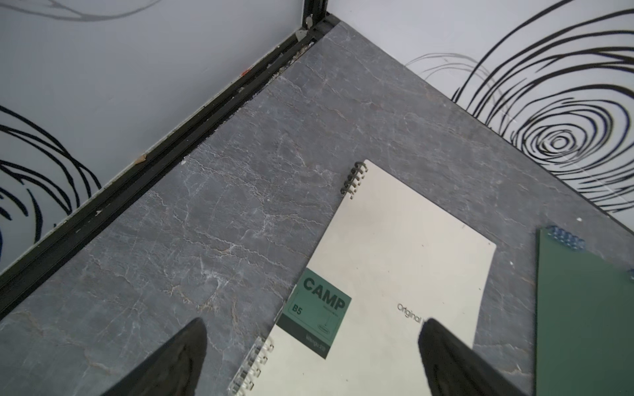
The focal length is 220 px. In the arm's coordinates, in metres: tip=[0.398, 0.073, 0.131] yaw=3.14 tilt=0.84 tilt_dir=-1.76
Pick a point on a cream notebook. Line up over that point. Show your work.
Cream notebook: at (399, 264)
Going straight down, the gripper lands at: (289, 304)
Offset right in the image ~ 0.119 m
Offset up in the image ~ 0.036 m
Image right, in the arm's axes = (cos(yaw), sin(yaw)) = (cos(3.14), sin(3.14)) = (-1.000, 0.002)
Image up, in the arm's axes = (-sin(yaw), cos(yaw)) = (-0.002, -1.000)
Move = offset right * image right + offset up * image up = 0.119 * (-1.000, 0.002) + 0.036 * (-0.002, -1.000) = (-0.119, -0.036) m
New position = tip + move = (0.398, 0.073) + (-0.119, -0.036) = (0.279, 0.037) m
Length of the move = sqrt((-0.119)**2 + (-0.036)**2) = 0.124 m
Lined up before the move (within 0.02 m)? 0.124 >= 0.02, so no
